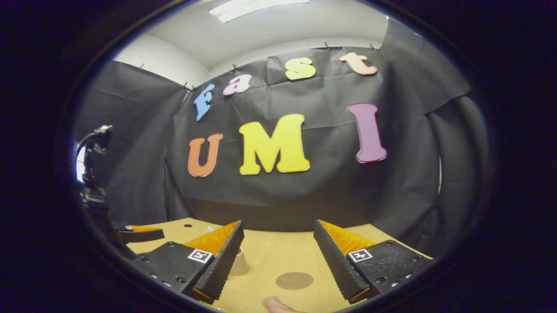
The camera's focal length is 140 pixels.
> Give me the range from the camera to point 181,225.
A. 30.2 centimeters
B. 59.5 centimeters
B. 59.5 centimeters
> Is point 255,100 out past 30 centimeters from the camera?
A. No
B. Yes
B. Yes
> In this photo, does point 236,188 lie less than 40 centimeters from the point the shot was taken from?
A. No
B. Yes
A. No
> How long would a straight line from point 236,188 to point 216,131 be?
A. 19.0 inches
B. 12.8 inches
A. 19.0 inches
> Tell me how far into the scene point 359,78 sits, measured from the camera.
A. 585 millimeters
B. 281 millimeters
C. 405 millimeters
A. 585 millimeters
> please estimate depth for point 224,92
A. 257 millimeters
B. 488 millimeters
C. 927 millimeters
C. 927 millimeters
